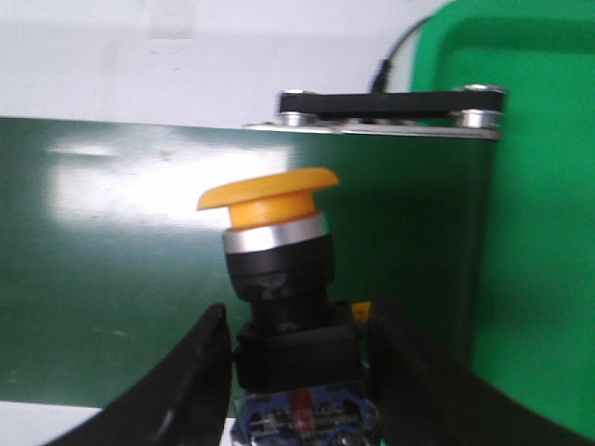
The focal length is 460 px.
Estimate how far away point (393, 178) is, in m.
0.234
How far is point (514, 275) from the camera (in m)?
0.294
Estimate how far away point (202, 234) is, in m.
0.240
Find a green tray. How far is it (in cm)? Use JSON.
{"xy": [532, 46], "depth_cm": 29.2}
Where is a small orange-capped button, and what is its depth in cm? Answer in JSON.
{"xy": [277, 199], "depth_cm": 11.3}
